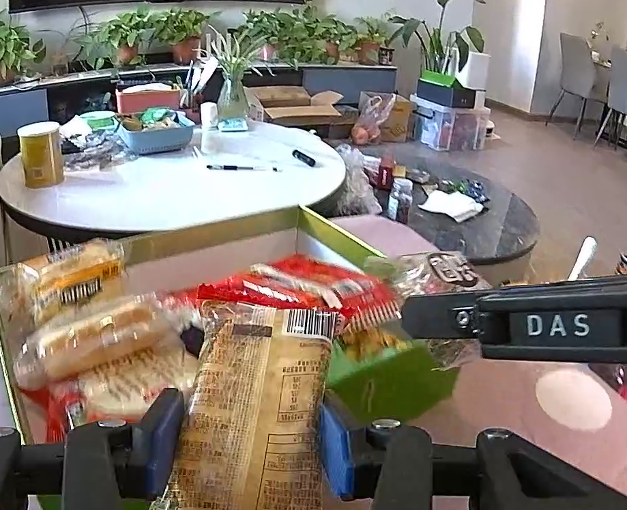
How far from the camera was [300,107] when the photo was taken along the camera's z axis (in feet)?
7.968

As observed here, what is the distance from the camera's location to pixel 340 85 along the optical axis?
2.786 m

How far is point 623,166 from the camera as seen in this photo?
355.7 cm

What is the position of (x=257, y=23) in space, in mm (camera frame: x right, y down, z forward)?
(-267, -1239, 2529)

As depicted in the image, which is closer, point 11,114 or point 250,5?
point 11,114

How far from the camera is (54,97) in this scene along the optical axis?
6.776 ft

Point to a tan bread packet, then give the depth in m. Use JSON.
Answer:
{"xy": [258, 399], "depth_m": 0.133}

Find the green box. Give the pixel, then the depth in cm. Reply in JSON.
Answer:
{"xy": [387, 375], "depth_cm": 28.5}

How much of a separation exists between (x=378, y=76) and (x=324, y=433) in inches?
118.28

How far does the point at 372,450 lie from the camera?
0.101 meters

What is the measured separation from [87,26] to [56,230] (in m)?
1.903

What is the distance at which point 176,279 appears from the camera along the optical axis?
1.340ft

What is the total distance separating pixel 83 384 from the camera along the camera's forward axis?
0.254 meters

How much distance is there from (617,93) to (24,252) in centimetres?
423.9

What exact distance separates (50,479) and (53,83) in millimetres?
2389

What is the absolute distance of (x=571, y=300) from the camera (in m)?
0.134

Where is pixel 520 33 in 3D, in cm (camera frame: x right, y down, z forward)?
(187.8, -194.8, 397.8)

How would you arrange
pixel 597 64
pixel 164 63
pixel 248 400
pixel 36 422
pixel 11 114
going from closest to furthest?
1. pixel 248 400
2. pixel 36 422
3. pixel 11 114
4. pixel 164 63
5. pixel 597 64

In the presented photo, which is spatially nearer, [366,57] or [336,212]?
[336,212]
